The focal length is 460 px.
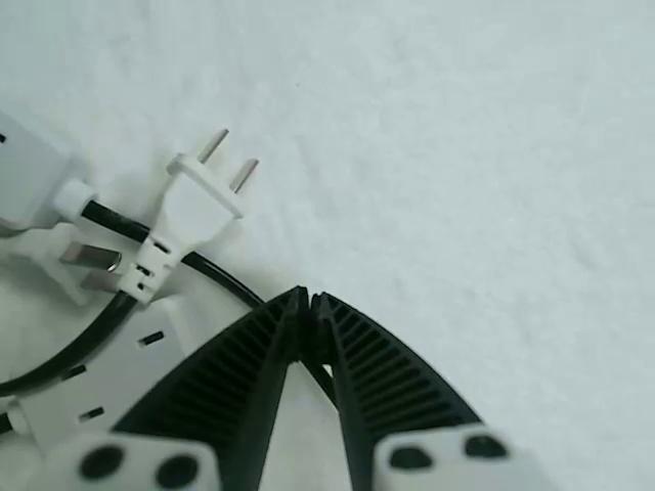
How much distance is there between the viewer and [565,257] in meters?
0.146

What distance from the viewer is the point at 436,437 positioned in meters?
0.078

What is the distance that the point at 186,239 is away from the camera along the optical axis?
0.122 metres

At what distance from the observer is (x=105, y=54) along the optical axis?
138 millimetres

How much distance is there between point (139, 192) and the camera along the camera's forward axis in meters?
0.138

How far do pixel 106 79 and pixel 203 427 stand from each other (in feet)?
0.358

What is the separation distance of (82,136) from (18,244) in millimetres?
37

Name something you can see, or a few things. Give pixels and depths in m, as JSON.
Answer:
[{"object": "white socket", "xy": [97, 393], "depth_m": 0.123}]

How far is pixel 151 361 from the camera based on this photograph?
124 mm

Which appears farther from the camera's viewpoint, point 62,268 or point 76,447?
point 62,268

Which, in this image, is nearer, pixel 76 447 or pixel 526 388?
pixel 76 447

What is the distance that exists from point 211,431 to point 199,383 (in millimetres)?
14

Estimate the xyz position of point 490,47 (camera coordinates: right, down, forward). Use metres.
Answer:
(0.048, -0.062, 0.145)

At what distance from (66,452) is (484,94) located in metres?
0.140

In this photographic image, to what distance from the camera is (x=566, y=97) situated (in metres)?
0.147

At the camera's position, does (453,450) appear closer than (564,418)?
Yes

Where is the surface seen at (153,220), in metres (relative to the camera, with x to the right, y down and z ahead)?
(-0.055, -0.008, 0.138)

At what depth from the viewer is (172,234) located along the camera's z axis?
119 mm
